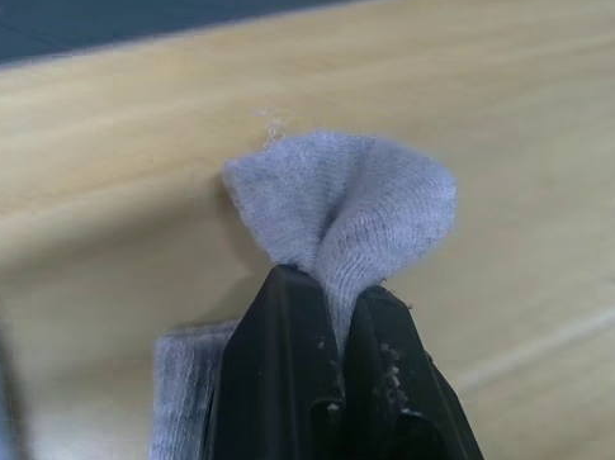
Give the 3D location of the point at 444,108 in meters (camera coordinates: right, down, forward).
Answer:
(0.043, -0.038, 0.164)

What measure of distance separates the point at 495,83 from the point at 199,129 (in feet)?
0.330

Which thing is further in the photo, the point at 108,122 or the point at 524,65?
the point at 524,65

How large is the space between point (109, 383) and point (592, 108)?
17.4cm

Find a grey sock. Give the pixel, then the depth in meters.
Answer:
(358, 208), 0.091 meters

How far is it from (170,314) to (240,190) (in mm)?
33

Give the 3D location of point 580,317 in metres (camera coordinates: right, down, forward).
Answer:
(0.078, 0.025, 0.147)

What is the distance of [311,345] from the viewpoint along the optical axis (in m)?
0.067

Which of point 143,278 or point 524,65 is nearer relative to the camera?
point 143,278

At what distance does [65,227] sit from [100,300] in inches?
0.79

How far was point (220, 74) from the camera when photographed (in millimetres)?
144

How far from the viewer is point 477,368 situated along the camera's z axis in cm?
13.6

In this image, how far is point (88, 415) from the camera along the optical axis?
3.91 inches

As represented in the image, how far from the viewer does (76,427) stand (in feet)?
0.319

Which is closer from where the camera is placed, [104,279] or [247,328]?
[247,328]

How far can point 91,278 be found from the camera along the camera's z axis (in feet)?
0.367

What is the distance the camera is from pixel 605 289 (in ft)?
0.497

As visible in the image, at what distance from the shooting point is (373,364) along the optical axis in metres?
0.069
